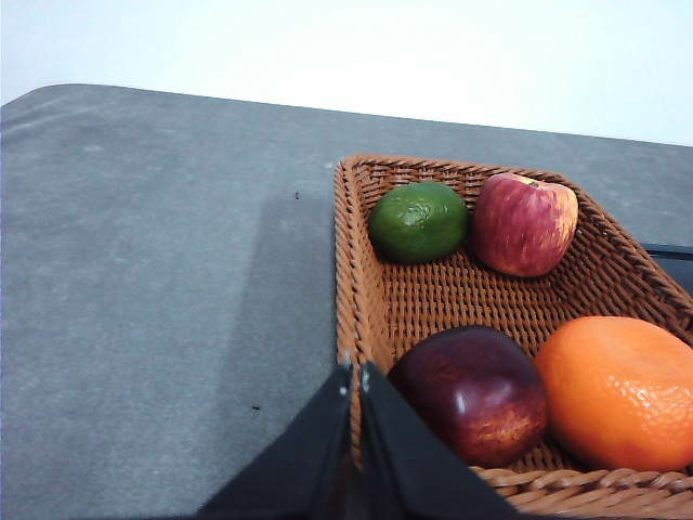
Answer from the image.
Input: In a top-bottom mirrored copy of this photo, which side shows the red apple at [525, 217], left or right?
Output: Right
Input: Which fits the blank to make this true, closer to or farther from: 'the orange at [617, 374] is ___ the camera than the red apple'?
Output: Closer to
